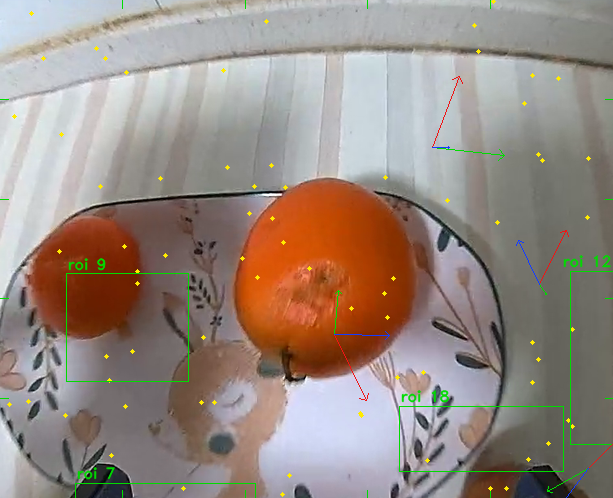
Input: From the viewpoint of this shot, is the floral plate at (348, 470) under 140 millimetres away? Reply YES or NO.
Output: NO
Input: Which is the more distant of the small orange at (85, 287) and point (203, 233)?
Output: point (203, 233)
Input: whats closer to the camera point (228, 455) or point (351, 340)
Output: point (351, 340)
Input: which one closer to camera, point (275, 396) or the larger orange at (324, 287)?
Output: the larger orange at (324, 287)
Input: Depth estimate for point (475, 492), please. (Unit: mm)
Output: 180 millimetres
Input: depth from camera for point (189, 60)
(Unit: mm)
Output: 343 millimetres
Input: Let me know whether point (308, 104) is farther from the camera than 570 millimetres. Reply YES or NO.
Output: NO
